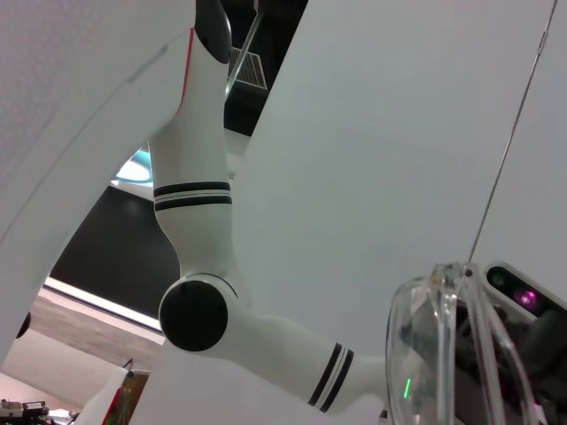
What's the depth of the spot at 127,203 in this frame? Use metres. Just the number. 4.74
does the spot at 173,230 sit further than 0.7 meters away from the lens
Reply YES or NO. NO
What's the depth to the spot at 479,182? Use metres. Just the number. 0.85
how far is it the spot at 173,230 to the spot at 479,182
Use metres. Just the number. 0.54
